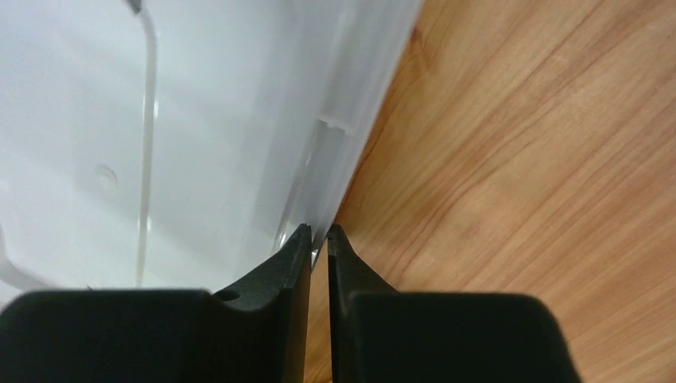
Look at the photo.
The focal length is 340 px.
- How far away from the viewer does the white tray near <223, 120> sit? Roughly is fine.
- That's 0.14m.
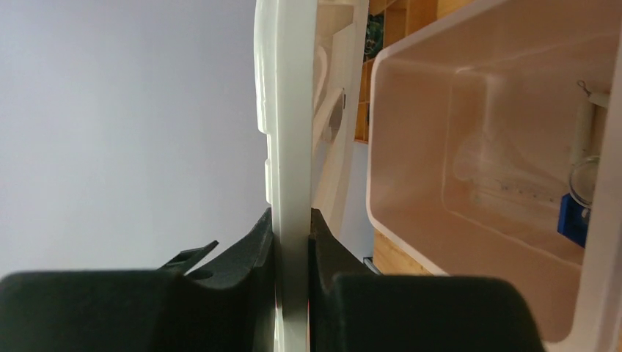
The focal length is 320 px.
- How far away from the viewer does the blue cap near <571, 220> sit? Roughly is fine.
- That's 0.25m.
